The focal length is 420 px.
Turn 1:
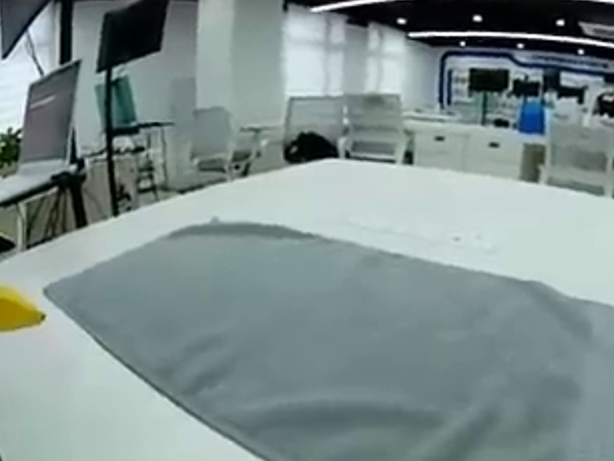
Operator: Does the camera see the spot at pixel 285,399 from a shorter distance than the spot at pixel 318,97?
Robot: yes
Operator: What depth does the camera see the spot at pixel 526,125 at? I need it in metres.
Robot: 3.19m
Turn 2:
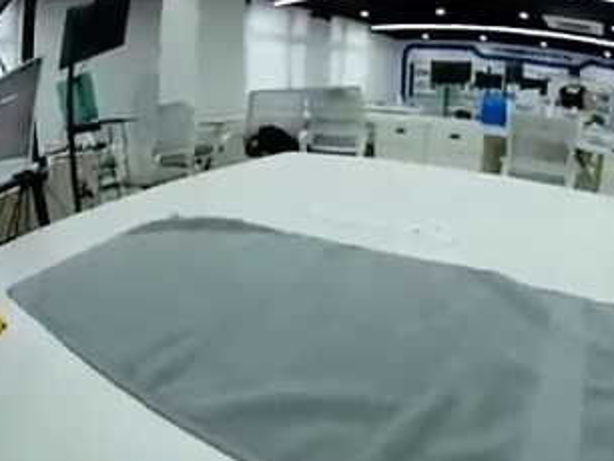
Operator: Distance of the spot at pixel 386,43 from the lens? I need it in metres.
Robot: 6.39m
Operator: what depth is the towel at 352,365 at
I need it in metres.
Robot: 0.32m
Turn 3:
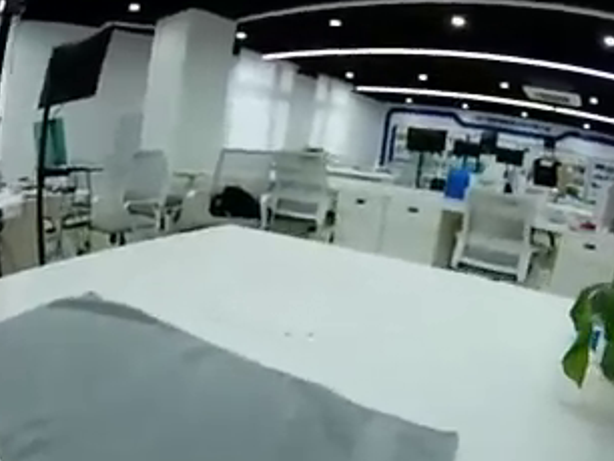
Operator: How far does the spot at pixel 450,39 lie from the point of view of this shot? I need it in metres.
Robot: 4.98m
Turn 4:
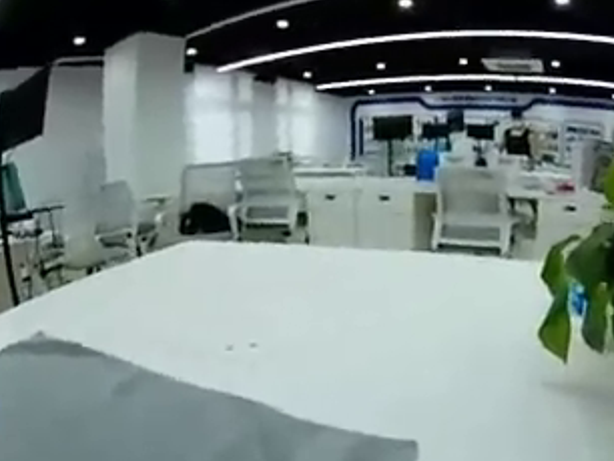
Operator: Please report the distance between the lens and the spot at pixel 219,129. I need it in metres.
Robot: 6.29m
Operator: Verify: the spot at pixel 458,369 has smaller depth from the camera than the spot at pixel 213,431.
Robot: no
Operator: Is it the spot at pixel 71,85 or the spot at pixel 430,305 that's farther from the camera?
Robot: the spot at pixel 71,85
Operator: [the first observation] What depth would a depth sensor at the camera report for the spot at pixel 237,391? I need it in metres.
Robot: 0.30m
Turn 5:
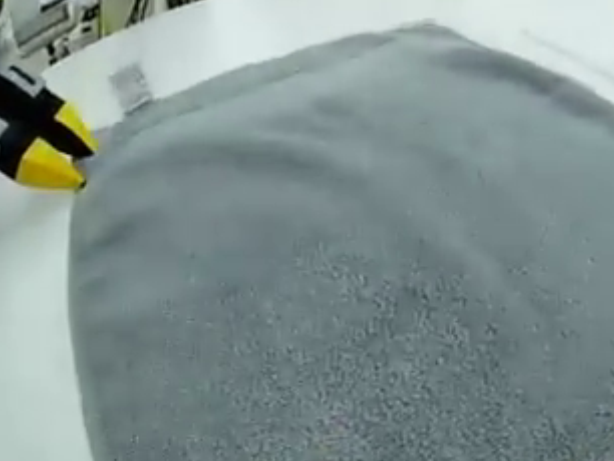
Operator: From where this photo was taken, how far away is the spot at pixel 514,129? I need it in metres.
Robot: 0.24m
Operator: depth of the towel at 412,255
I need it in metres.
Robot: 0.18m
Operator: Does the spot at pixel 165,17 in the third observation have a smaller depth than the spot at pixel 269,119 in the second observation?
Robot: no
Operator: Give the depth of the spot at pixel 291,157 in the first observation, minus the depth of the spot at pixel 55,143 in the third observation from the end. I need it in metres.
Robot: 1.17m
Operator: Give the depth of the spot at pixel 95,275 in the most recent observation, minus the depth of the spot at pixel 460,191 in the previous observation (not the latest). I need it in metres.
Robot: -2.44m
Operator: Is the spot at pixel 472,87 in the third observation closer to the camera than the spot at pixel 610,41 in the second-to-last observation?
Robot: no
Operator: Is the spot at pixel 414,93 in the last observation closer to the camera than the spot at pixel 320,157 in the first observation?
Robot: yes
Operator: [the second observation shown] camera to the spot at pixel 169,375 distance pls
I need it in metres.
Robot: 0.32m
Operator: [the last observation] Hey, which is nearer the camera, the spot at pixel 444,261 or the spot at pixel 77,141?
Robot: the spot at pixel 444,261
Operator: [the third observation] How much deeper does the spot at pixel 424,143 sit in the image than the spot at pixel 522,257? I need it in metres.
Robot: 3.12m
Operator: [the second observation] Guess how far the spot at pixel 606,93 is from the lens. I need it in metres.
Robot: 4.80m
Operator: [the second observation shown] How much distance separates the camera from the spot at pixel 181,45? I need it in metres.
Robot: 4.41m
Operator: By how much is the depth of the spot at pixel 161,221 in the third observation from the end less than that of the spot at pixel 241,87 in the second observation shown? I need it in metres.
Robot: 1.35m
